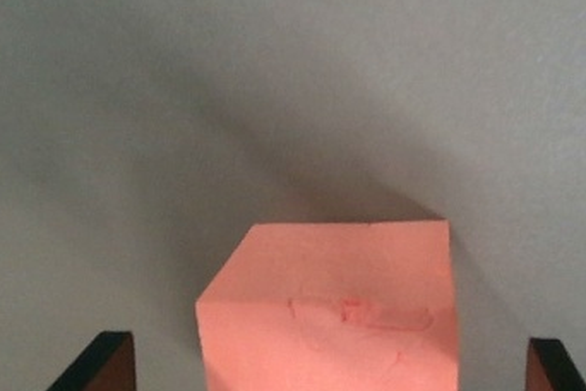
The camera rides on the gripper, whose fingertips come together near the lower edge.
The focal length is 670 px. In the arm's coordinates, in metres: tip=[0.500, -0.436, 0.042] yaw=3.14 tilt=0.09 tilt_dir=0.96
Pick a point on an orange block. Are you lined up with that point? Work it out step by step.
Orange block: pixel (328, 321)
Where the gripper would land: (332, 375)
Offset right in the picture ≈ 0.002 m
Offset up in the picture ≈ 0.023 m
Picture right, in the arm's axes = (cos(yaw), sin(yaw)) = (cos(3.14), sin(3.14)) = (-1.000, 0.002)
Picture up, in the arm's axes = (-sin(yaw), cos(yaw)) = (-0.002, -1.000)
Move = offset right × picture right + offset up × picture up = 0.002 × (-1.000, 0.002) + 0.023 × (-0.002, -1.000) = (-0.002, -0.023) m
Goal = tip + move = (0.500, -0.436) + (-0.002, -0.023) = (0.498, -0.459) m
Length of the move = √((-0.002)² + (-0.023)²) = 0.023 m
Lined up (within 0.02 m)? 0.023 ≥ 0.02, so no
